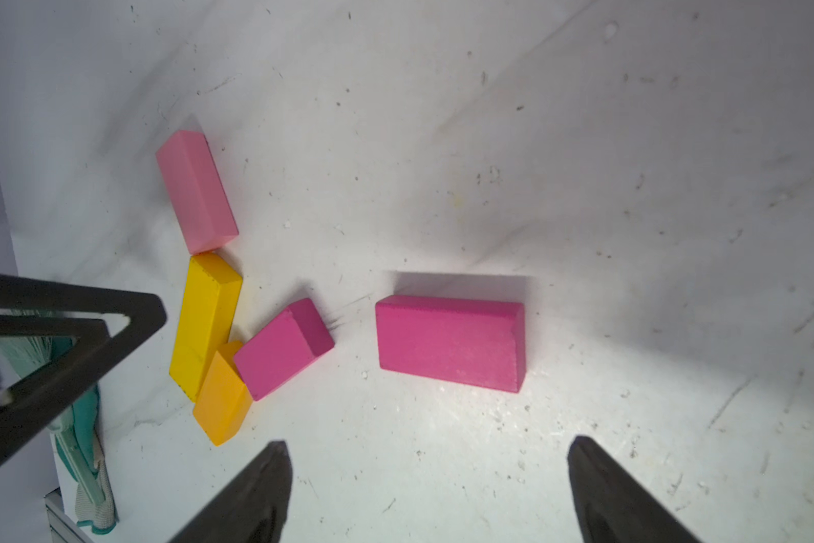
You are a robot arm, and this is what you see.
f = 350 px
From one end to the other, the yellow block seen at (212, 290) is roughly 9.4cm.
